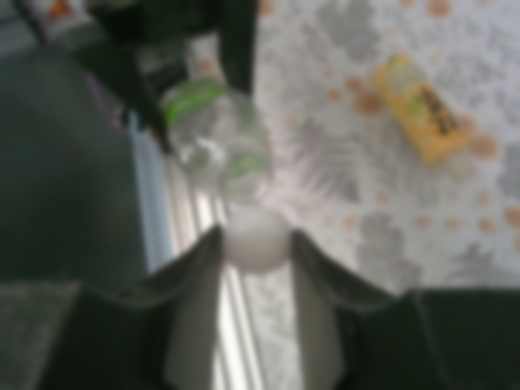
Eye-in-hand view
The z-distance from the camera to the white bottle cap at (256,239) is thirteen centimetres.
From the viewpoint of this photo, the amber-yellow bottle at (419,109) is forty-two centimetres away.
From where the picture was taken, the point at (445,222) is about forty-three centimetres away.
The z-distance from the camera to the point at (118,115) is fifty-six centimetres.
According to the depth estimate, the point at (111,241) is forty-nine centimetres from the camera.
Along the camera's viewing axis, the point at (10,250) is fifty-two centimetres out.
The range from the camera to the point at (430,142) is forty-one centimetres.
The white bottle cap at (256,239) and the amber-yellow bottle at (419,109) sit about thirty-eight centimetres from each other.
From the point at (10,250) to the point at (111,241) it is eighteen centimetres.
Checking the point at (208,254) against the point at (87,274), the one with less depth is the point at (208,254).
